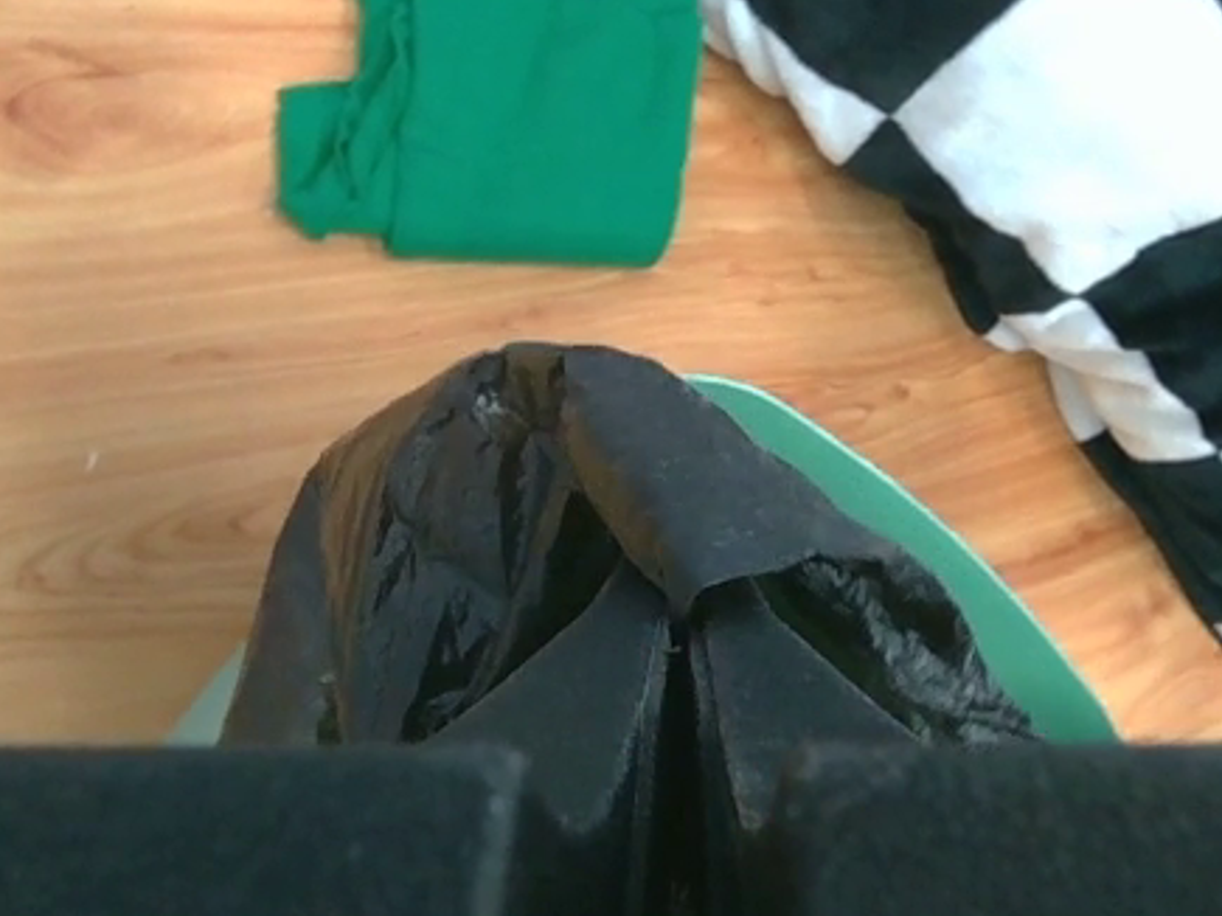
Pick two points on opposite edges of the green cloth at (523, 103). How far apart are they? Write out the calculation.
Real size ~ 15.4 cm
Endpoints: (359, 67), (685, 139)
Size in pixels = sqrt((685 - 359)**2 + (139 - 67)**2) = 334 px
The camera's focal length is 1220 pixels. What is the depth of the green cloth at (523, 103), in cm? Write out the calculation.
Depth = focal length * real size / size in pixels = 1220 * 15.4 / 334 = 56.3 cm
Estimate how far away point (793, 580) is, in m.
0.113
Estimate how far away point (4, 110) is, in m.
0.460
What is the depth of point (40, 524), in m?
0.429
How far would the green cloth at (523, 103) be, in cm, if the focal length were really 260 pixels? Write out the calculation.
Depth = focal length * real size / size in pixels = 260 * 15.4 / 334 = 12.0 cm
